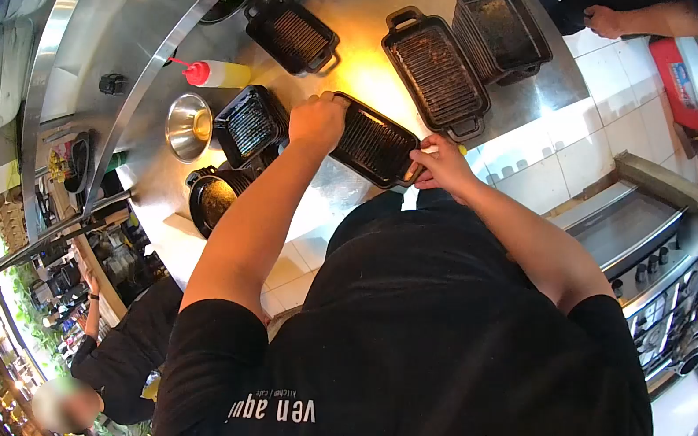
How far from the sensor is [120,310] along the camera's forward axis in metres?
1.07

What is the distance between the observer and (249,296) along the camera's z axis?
30.1 centimetres

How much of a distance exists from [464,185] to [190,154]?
0.67 meters

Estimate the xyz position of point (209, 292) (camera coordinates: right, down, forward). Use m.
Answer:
(-0.160, 0.082, 0.273)

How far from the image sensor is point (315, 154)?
44.6cm

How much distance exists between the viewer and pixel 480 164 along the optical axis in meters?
1.20

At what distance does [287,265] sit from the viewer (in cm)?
162.1

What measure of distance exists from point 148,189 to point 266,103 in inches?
25.38

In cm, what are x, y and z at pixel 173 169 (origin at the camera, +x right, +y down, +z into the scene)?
(-57.5, -17.2, 75.0)

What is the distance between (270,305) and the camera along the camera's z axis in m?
1.74

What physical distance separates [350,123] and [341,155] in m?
0.08

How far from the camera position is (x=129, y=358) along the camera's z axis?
2.733ft

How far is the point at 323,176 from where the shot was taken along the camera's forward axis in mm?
633

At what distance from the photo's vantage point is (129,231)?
1522 millimetres

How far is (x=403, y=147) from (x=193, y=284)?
0.47 metres

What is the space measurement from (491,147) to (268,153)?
1098 mm

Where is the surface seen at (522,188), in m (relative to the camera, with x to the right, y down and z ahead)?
(0.886, -0.166, 1.178)
